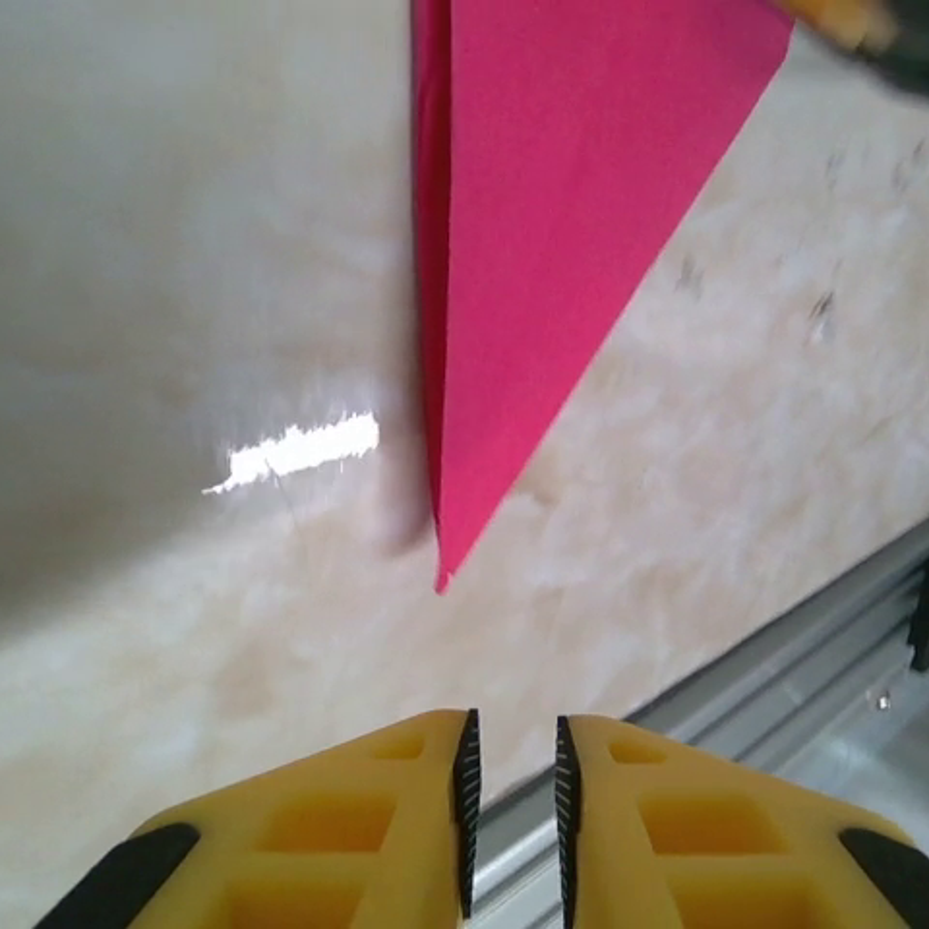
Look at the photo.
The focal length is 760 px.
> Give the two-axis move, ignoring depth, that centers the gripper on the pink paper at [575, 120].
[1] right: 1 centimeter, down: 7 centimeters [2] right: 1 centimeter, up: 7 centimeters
2
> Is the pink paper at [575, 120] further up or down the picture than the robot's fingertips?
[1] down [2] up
2
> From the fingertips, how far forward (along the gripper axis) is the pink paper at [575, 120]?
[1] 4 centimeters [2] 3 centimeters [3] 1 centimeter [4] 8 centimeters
4
